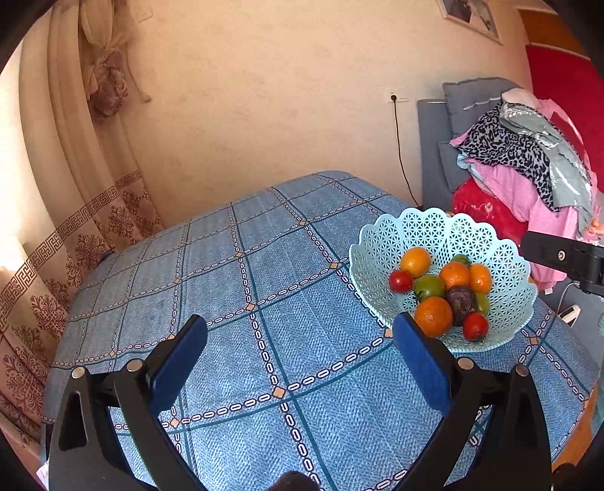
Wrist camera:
**If I drew a straight line from the blue plaid tablecloth at (x=226, y=302) to the point at (x=156, y=305), how long would it be? In cm, please.**
14.5

**From where this photo was taken, how far away is the blue plaid tablecloth at (x=226, y=302)? In cm, please.**
31.5

**Depth to the point at (x=133, y=288), please. In cm, please.**
37.6

